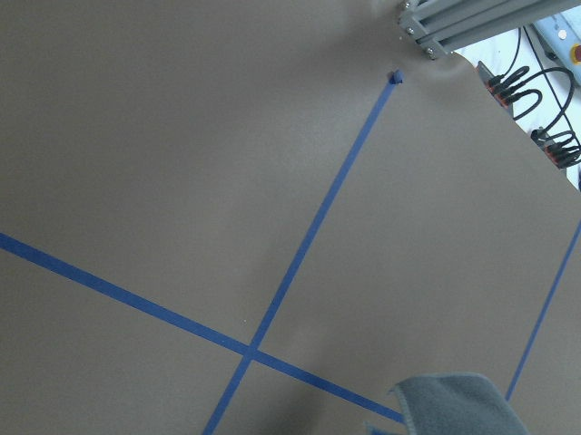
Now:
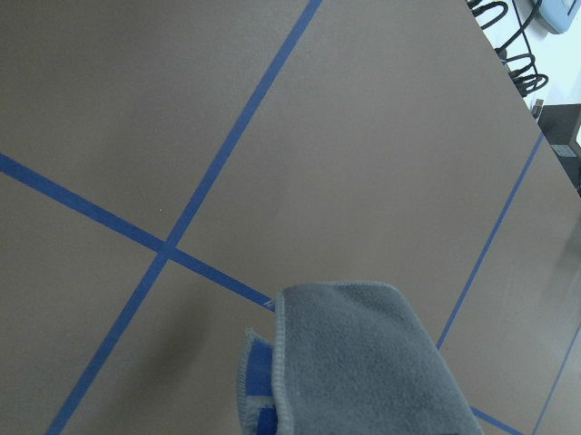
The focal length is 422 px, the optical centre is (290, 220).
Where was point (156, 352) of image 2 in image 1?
out of view
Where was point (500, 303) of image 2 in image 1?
[561, 371]
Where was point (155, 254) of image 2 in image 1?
[241, 356]
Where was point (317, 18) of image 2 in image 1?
[365, 147]
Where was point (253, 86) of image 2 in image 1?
[315, 210]
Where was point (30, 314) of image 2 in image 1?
[149, 413]
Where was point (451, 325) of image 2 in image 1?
[511, 398]
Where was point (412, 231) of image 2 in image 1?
[464, 313]
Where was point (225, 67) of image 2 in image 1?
[292, 200]
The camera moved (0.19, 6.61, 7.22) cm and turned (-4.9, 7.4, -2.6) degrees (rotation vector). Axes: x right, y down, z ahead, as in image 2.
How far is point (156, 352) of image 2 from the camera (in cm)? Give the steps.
Match in image 1: out of view, so can't triangulate
Depth ≈ 34.4 cm
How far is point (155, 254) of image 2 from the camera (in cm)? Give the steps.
Match in image 1: (241, 356)
Lens distortion: small
With the camera's turn undone = (241, 356) rotated by (4.9, -7.4, 2.6) degrees = (181, 316)
Parallax in y = 316 − 254 = 62 px
Pixels from centre = 316 − 220 = 96 px
Depth = (focal length × move down − pixels from centre × move ahead) ÷ parallax = (422 × 6.61 − 96 × 7.22) ÷ 62 = (2789.42 − 693.12) ÷ 62 = 2096.3 ÷ 62 = 33.8 cm
